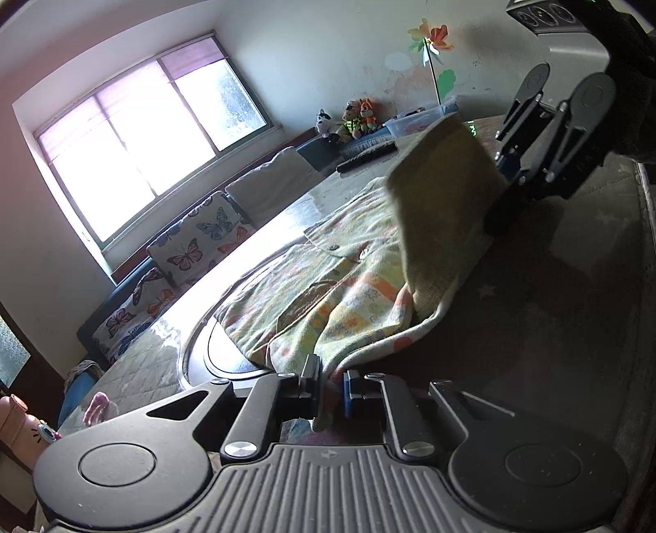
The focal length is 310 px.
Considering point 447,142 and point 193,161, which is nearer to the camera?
point 447,142

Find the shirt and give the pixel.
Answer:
(328, 283)

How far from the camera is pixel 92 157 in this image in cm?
183.2

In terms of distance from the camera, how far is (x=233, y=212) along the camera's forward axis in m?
1.763

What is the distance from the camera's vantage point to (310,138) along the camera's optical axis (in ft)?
7.882

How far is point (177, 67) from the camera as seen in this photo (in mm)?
2050

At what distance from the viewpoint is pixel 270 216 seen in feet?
6.127

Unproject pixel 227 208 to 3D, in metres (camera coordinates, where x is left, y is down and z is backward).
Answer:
(0.633, -0.487, -1.748)

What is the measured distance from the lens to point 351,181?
59.2 cm

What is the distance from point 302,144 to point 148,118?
148.2 centimetres

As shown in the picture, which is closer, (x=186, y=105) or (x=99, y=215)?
(x=99, y=215)

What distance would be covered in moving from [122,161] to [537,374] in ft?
9.589

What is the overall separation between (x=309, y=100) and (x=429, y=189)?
256.3cm

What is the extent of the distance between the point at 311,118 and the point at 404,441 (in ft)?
9.053

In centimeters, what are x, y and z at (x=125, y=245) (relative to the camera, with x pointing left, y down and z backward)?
(166.3, -33.9, -203.8)

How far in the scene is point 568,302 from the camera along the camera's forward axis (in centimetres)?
13.7

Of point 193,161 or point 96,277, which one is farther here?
point 193,161

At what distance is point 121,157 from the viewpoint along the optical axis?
2007mm
